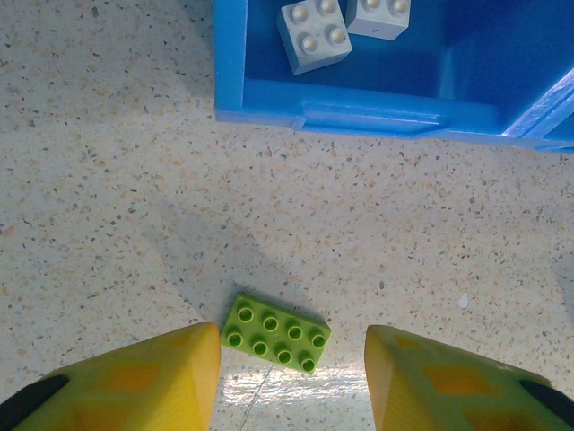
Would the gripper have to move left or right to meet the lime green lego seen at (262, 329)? left
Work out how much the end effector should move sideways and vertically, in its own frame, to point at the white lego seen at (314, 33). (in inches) right 0.4; up 2.9
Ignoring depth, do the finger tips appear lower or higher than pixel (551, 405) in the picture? higher
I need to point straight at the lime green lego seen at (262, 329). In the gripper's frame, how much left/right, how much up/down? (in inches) left 0.7; down 3.3
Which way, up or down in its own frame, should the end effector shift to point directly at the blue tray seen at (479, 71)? up
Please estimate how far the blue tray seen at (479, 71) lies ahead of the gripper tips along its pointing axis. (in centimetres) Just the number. 14.4
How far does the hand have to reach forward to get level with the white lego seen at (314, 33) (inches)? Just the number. 5.6
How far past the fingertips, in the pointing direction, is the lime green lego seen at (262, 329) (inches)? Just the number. 3.4
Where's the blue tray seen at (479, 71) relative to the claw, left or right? right
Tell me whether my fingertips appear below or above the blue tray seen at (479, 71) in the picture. below
